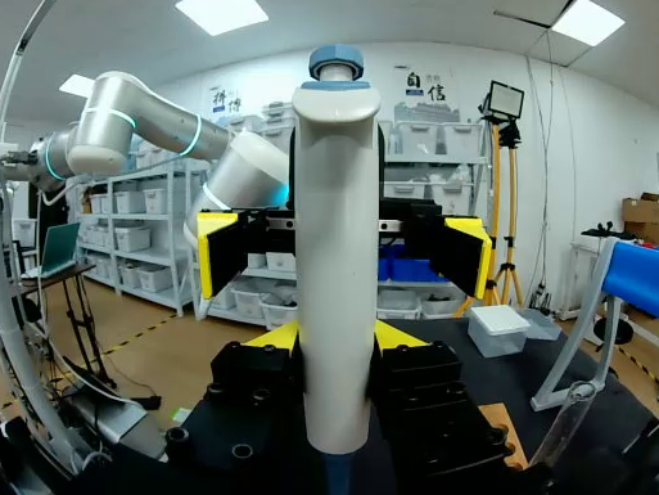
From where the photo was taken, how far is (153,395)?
1149 mm

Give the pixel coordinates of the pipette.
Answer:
(335,270)

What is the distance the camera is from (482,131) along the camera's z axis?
1.506 m

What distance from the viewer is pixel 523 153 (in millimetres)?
1901

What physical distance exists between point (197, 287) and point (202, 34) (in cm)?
236.3

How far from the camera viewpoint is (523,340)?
0.436m

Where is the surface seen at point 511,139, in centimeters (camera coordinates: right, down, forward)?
(131.1, -74.7, 150.9)

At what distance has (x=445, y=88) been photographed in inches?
77.41

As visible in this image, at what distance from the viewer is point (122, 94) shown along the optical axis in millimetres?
316

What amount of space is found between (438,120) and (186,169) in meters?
2.236

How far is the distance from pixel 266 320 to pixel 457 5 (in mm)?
2857

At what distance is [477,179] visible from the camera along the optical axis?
6.102ft

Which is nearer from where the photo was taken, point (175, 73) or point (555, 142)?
point (555, 142)

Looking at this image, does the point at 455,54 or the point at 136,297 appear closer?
the point at 455,54

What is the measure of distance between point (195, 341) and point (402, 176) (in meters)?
2.103

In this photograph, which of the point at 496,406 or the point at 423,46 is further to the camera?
the point at 423,46

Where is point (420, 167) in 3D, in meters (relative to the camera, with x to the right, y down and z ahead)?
(0.725, -0.626, 2.004)

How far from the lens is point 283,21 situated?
66.61 inches
